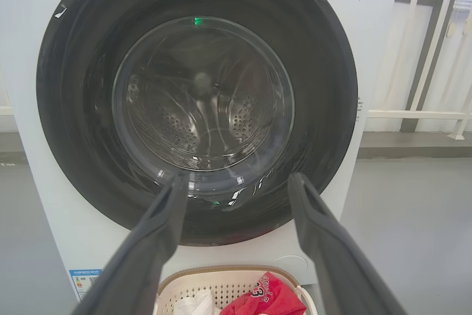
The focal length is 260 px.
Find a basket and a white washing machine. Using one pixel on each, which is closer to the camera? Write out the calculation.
Basket: at (229, 280), depth ~ 62.8 cm
White washing machine: at (192, 61), depth ~ 46.4 cm
Depths: 46.4 < 62.8
Closer: white washing machine
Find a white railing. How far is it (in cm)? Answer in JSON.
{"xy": [466, 111], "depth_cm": 160.1}
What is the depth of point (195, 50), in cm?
45.0
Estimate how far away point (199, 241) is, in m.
0.549
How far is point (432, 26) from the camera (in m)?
1.407
